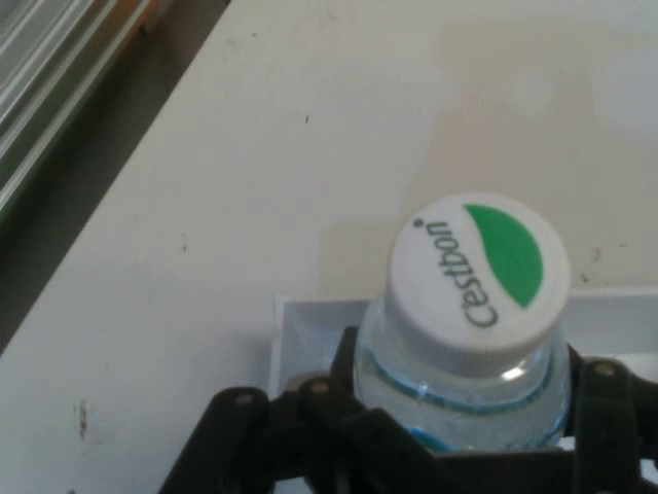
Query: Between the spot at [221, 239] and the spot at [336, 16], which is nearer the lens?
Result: The spot at [221, 239]
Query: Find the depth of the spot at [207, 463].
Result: 4.3 inches
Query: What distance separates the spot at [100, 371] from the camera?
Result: 12.3 inches
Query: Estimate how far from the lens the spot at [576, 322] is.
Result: 9.9 inches
